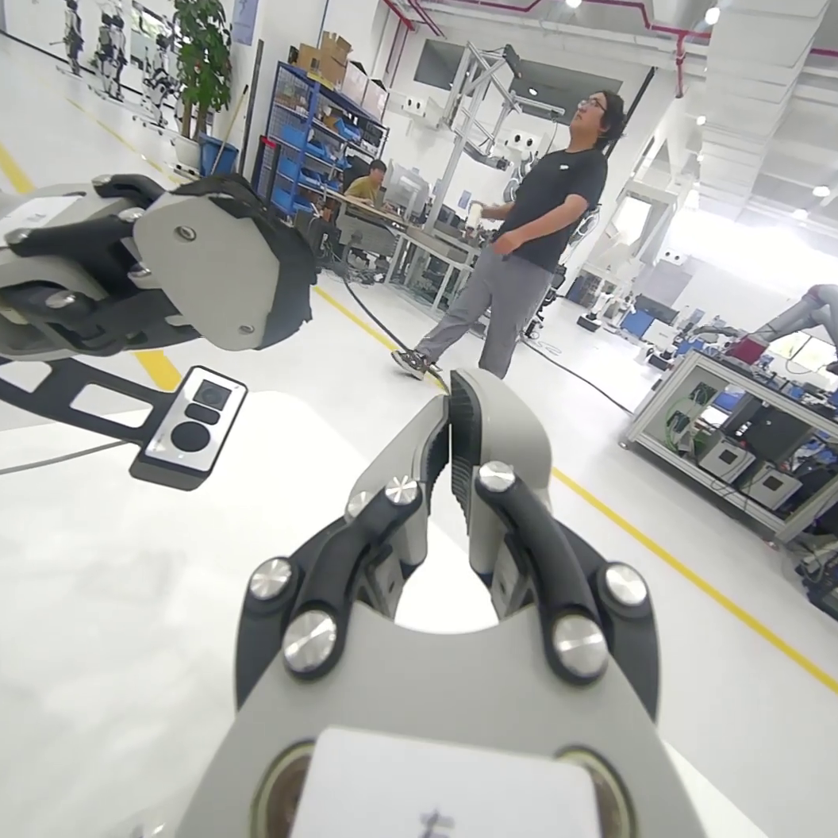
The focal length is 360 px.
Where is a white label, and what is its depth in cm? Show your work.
Location: (370, 784)
Endpoints: (305, 782), (591, 782)
Apparent span = 591 - 305 = 286 px
Real span ≈ 3.3 cm
Depth = focal length × real span / apparent span = 360 × 3.3 / 286 = 4.2 cm
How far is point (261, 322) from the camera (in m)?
0.147
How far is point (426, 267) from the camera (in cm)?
442.1
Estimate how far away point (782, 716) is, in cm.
134.0
